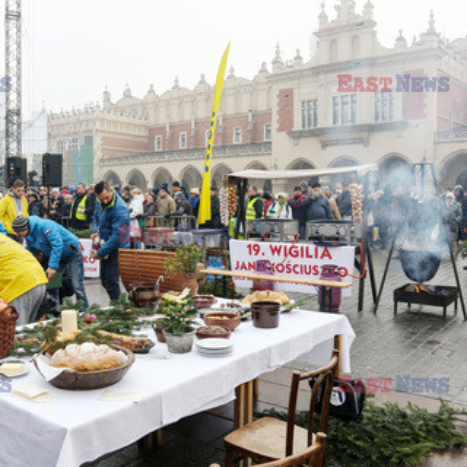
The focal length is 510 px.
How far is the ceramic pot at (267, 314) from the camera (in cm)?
343.9
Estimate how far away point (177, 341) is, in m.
2.84
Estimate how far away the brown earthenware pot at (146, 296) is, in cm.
381.4
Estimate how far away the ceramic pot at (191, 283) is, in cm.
500.0
